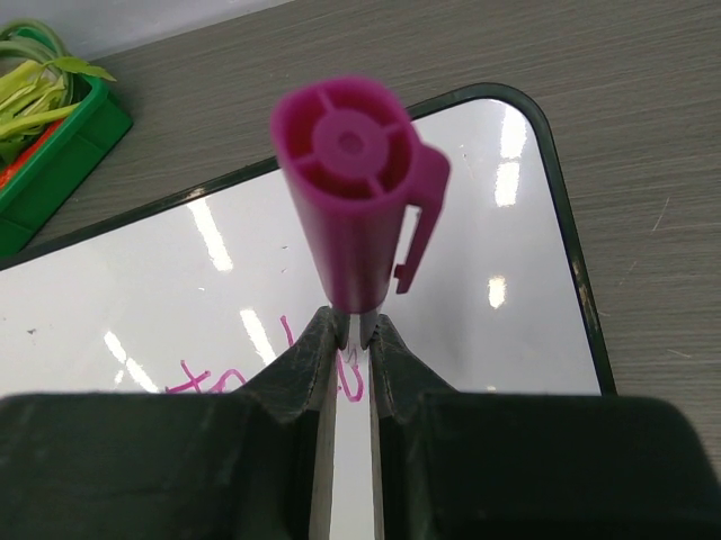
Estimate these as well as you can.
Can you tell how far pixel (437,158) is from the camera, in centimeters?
The distance from the camera to pixel (437,158) is 6.4 cm.

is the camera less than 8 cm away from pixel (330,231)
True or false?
True.

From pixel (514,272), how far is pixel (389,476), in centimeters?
Pixel (389,476) lies at a distance from pixel (514,272) of about 12.9 cm.

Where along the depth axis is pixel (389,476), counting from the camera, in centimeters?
As far as I can tell, pixel (389,476) is 5.8 cm from the camera.

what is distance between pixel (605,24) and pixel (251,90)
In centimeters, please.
Measured point to point, pixel (605,24) and pixel (251,90) are 33.8 cm apart.

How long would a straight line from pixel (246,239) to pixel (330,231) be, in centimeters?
The segment joining pixel (246,239) and pixel (330,231) has a length of 13.4 cm.

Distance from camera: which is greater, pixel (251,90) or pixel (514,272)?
Between pixel (251,90) and pixel (514,272), the more distant from the lens is pixel (251,90).

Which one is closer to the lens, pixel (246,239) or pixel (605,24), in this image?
Of the two, pixel (246,239) and pixel (605,24), the one nearest the camera is pixel (246,239).

